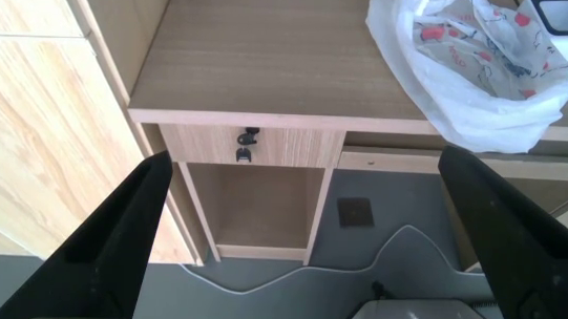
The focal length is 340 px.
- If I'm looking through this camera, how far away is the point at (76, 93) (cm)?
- 43.9cm
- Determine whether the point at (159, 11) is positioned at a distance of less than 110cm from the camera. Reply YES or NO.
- YES
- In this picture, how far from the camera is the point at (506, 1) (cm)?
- 64.1cm
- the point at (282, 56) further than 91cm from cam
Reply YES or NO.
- NO
